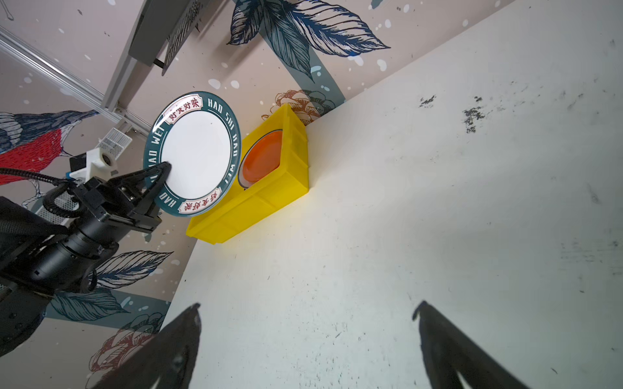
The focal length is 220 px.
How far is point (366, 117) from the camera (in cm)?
48.9
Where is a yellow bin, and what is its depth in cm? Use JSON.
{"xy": [266, 202], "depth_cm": 49.7}
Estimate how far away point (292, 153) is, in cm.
47.1
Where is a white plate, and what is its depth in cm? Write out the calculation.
Position in the image: (195, 155)
Edge pixels: (174, 100), (213, 207)
Apparent span = √((213 − 174)² + (207 − 100)²) = 114 px
True span ≈ 17.5 cm
Depth = focal length × true span ÷ apparent span = 220 × 17.5 ÷ 114 = 33.8 cm
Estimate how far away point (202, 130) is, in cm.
33.6
